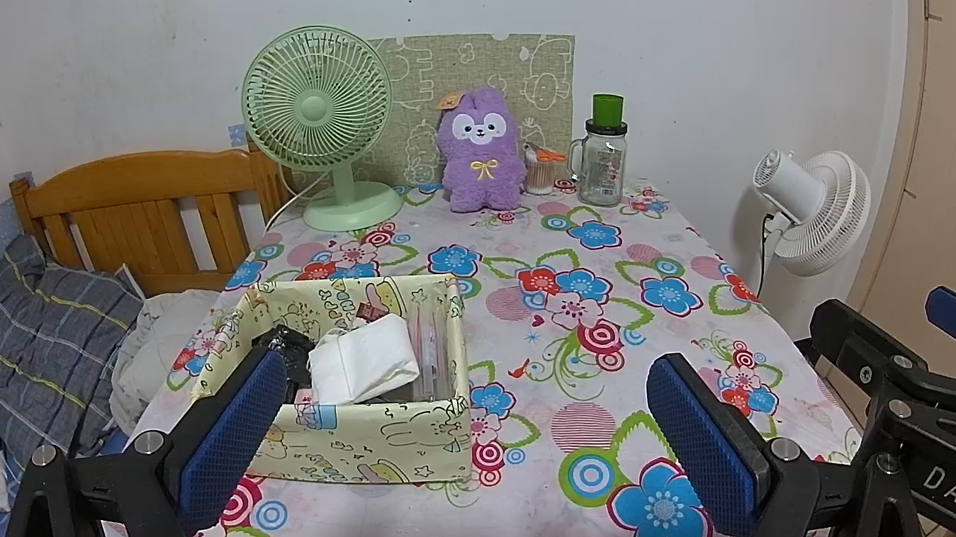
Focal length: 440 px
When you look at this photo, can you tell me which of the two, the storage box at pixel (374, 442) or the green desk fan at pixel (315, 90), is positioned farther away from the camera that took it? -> the green desk fan
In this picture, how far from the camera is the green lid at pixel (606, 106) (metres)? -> ~0.664 metres
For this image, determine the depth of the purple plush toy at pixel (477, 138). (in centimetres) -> ~71.5 centimetres
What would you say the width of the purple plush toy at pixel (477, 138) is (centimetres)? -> ~12.5 centimetres
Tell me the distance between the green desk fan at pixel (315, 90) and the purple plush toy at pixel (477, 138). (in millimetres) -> ~282 millimetres
